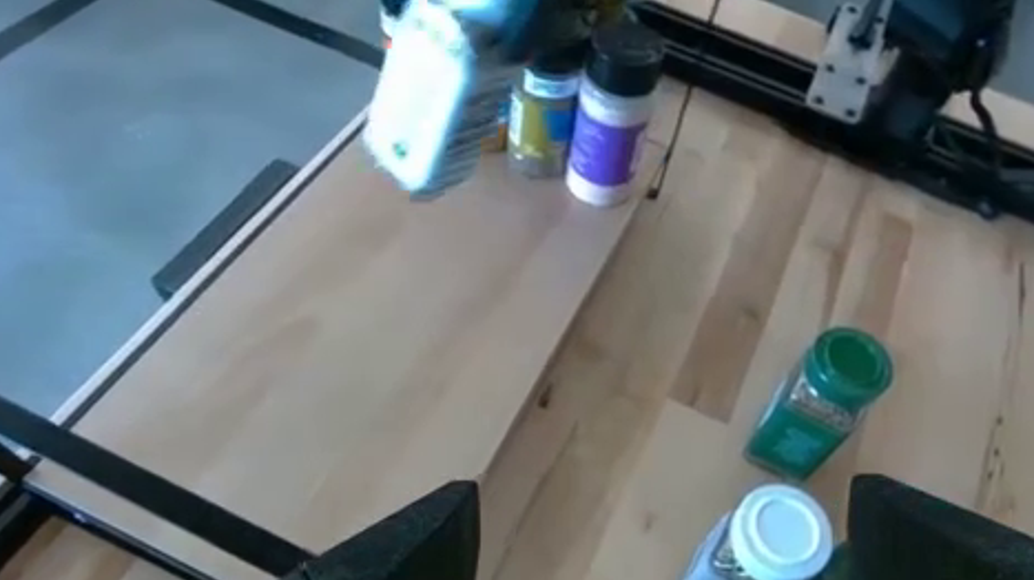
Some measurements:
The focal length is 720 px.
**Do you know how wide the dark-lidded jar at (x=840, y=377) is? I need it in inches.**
Something like 1.8 in.

